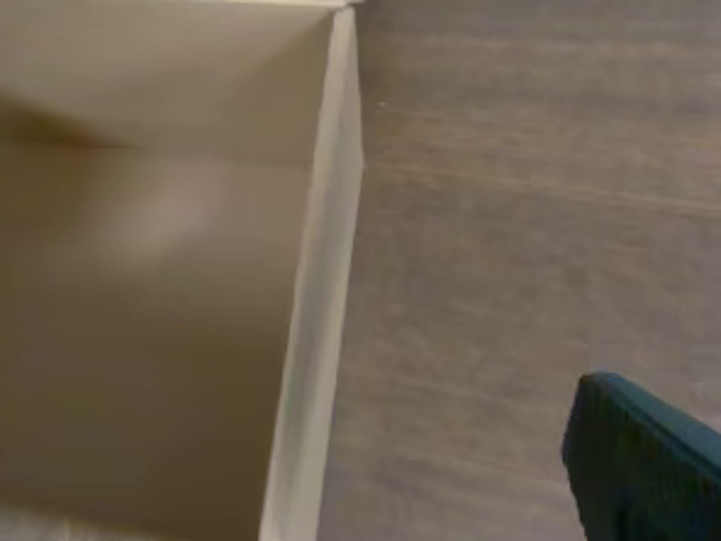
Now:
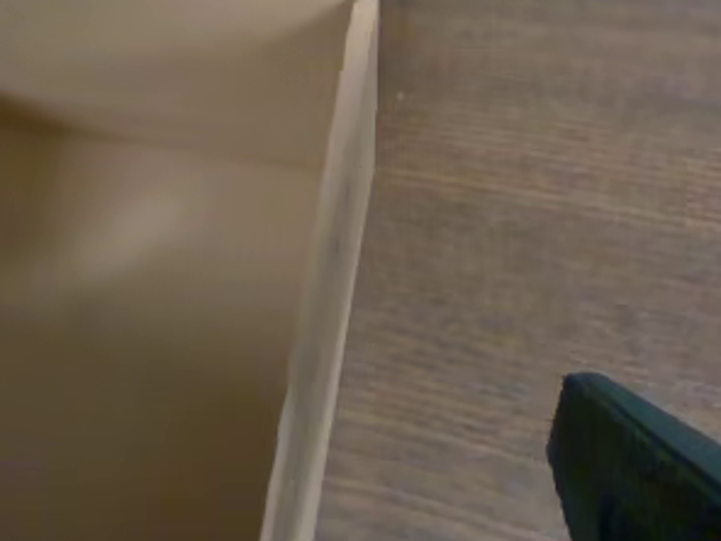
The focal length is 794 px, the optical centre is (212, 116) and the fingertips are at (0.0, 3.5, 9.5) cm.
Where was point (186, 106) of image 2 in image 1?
[201, 114]
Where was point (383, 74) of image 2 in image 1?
[365, 83]
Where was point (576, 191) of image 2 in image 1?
[533, 175]
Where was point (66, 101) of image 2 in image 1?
[99, 116]
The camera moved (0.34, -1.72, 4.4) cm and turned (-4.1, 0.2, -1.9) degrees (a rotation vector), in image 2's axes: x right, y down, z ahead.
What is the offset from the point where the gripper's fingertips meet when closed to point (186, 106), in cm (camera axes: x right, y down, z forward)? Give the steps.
Same point in image 1: (201, 114)
Lens distortion: small
Corrected for the turn = (201, 114) rotated by (4.1, -0.2, 1.9) degrees = (199, 57)
Parallax in y = 57 - 106 = -49 px
Pixels from centre = 57 - 116 = -59 px
Depth = (focal length · move down - pixels from centre · move ahead) / parallax = (794 · (-1.72) - (-59) · 4.4) / (-49) = (-1365.68 - (-259.6)) / (-49) = -1106.08 / (-49) = 22.6 cm
Right of the camera = (x - centre x) · depth / focal length = (186 - 212) · 22.6 / 794 = -0.7 cm
Down from the camera = (y - centre y) · depth / focal length = (106 - 116) · 22.6 / 794 = -0.3 cm
Offset = (right, down, depth) - fingertips = (-0.7, -0.3, 22.6) - (0.0, 3.5, 9.5) = (-0.7, -3.8, 13.1) cm
Between the fingers? no
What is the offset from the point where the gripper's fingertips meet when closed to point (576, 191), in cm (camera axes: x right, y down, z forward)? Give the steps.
Same point in image 1: (533, 175)
Lens distortion: small
Corrected for the turn = (533, 175) rotated by (4.1, -0.2, 1.9) degrees = (528, 129)
Parallax in y = 129 - 191 = -62 px
Pixels from centre = 129 - 116 = 13 px
Depth = (focal length · move down - pixels from centre · move ahead) / parallax = (794 · (-1.72) - 13 · 4.4) / (-62) = (-1365.68 - 57.2) / (-62) = -1422.88 / (-62) = 22.9 cm
Right of the camera = (x - centre x) · depth / focal length = (576 - 212) · 22.9 / 794 = 10.5 cm
Down from the camera = (y - centre y) · depth / focal length = (191 - 116) · 22.9 / 794 = 2.2 cm
Offset = (right, down, depth) - fingertips = (10.5, 2.2, 22.9) - (0.0, 3.5, 9.5) = (10.5, -1.3, 13.4) cm
Between the fingers? no
